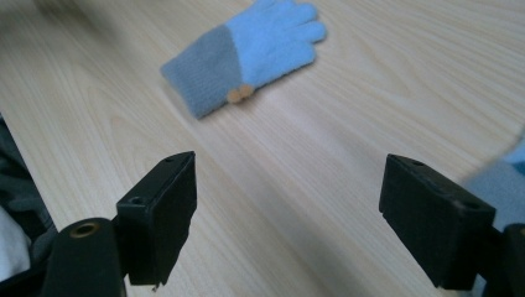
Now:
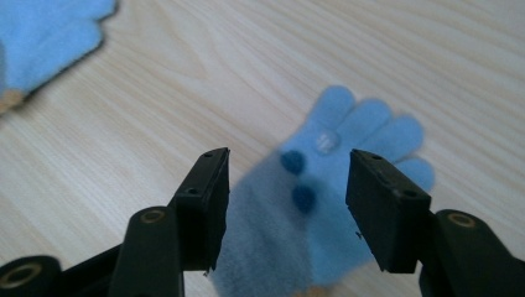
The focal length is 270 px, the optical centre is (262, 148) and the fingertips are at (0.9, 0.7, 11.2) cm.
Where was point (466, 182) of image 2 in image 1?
out of view
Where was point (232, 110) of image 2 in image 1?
[439, 125]
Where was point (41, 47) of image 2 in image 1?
[270, 57]
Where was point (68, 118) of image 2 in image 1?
[282, 113]
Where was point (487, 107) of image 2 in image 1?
out of view
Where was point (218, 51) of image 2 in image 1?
[419, 76]
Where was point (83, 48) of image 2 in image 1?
[302, 61]
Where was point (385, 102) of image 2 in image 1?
out of view
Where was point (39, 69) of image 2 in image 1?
[267, 72]
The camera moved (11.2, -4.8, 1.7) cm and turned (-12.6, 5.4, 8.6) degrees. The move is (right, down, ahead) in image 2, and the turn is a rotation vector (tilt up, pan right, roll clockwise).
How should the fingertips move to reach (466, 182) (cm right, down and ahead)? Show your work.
Same point in image 1: out of view, so can't triangulate
Estimated depth ≈ 14.2 cm
Right of the camera ≈ 10.9 cm
Down from the camera ≈ 1.8 cm
From the fingertips = (right, down, depth) - fingertips = (10.9, 1.8, 14.2) - (0.9, 0.7, 11.2) = (10.0, 1.1, 3.0) cm
If I closed now, would that point be between the fingertips? no
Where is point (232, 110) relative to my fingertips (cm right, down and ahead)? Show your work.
Same point in image 1: (439, 125)
Lens distortion: small
Corrected for the turn = (439, 125) rotated by (12.6, -5.4, -8.6) degrees = (403, 41)
Parallax in x = 403 - 232 = 171 px
Pixels from centre = 403 - 262 = 141 px
Depth = (focal length · move right - pixels from centre · move ahead) / parallax = (270 · 11.2 - 141 · 1.7) / 171 = (3024 - 239.7) / 171 = 2784.3 / 171 = 16.3 cm
Right of the camera = (x - centre x) · depth / focal length = (232 - 262) · 16.3 / 270 = -1.8 cm
Down from the camera = (y - centre y) · depth / focal length = (110 - 148) · 16.3 / 270 = -2.3 cm
From the fingertips = (right, down, depth) - fingertips = (-1.8, -2.3, 16.3) - (0.9, 0.7, 11.2) = (-2.7, -3.0, 5.1) cm
If I closed now, would that point be between the fingertips? no
